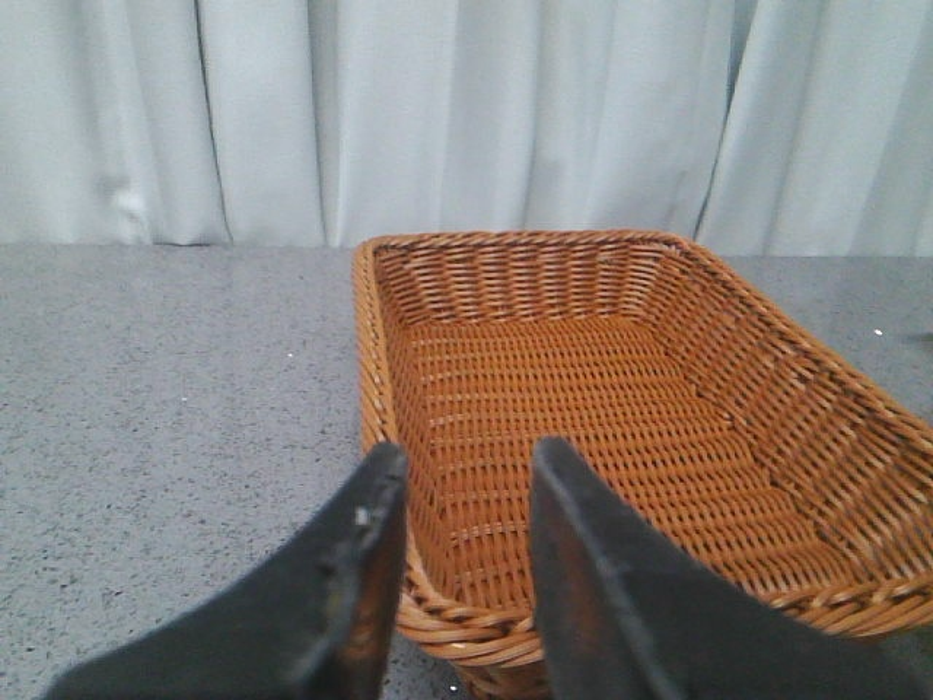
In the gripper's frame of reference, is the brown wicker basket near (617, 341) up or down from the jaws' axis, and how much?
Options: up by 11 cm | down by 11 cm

down by 11 cm

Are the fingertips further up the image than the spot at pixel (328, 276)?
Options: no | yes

no

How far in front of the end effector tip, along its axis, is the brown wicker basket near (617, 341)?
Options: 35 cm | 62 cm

35 cm

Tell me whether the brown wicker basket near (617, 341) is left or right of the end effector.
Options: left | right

right

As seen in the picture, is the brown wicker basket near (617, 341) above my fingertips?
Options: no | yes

yes

